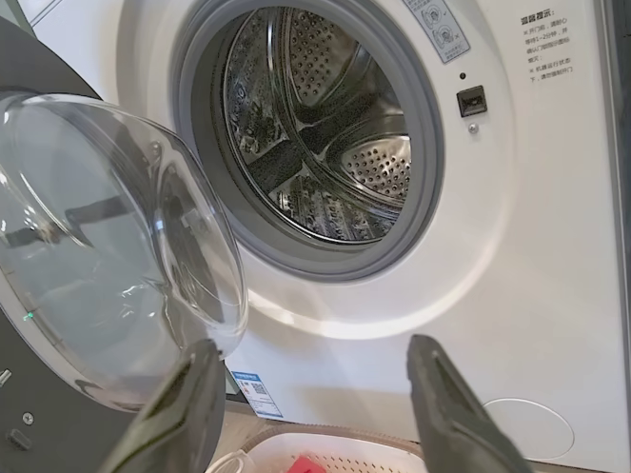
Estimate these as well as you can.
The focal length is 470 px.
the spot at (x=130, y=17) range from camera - 21 inches.
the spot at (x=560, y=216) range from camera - 16 inches.
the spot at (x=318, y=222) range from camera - 26 inches.
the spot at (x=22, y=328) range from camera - 11 inches.
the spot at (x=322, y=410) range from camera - 29 inches.
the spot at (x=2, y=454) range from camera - 9 inches.
